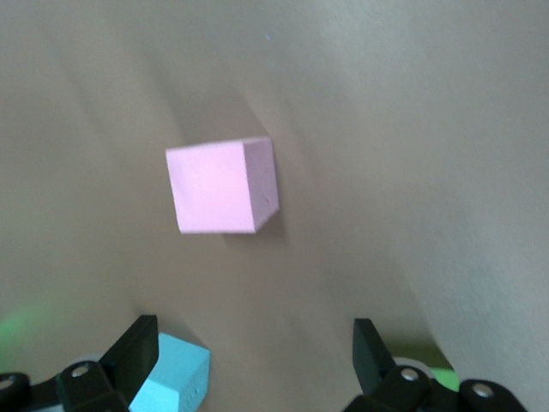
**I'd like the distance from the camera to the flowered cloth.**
I can't find the flowered cloth in this picture.

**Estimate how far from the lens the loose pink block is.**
8.9 inches

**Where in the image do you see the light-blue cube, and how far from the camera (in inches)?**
x=175, y=378, 12.1 inches

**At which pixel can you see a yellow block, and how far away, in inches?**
This photo doesn't show any yellow block.

